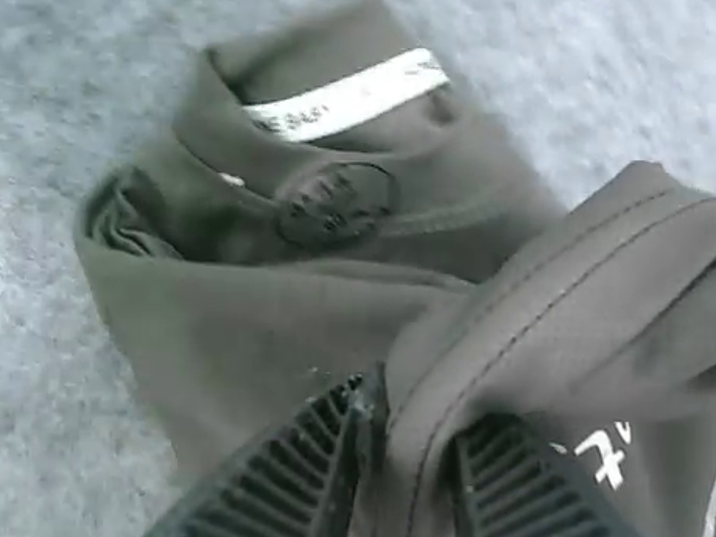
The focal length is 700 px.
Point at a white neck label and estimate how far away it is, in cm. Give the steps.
Pixel: (346, 100)
Endpoints: (340, 77), (357, 124)
Apparent size = √((357 - 340)² + (124 - 77)²) = 50 px
True size ≈ 1.2 cm
Distance = focal length · true size / apparent size = 700 · 1.2 / 50 = 16.8 cm
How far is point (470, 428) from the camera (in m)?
0.114
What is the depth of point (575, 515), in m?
0.093
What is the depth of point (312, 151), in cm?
16.8
